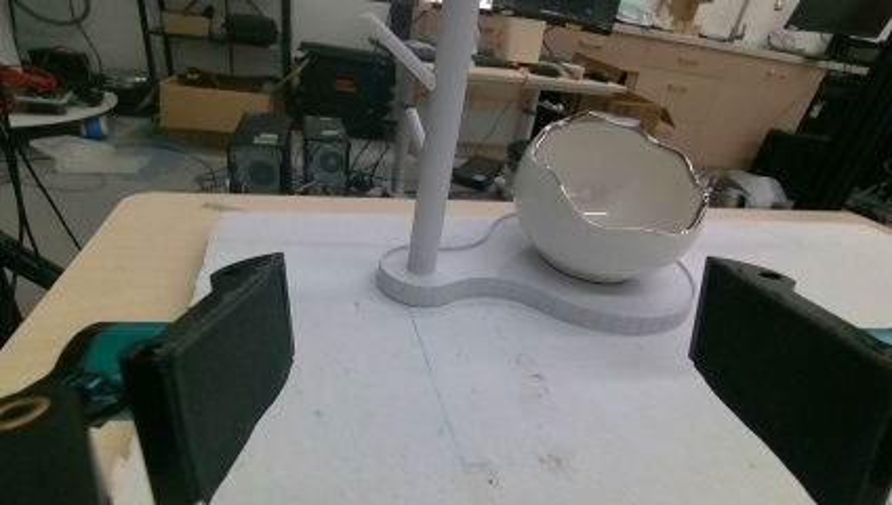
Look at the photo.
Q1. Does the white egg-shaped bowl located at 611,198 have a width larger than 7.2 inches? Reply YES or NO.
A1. NO

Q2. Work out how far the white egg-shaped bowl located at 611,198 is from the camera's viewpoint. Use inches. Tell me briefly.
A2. Depth: 15.2 inches.

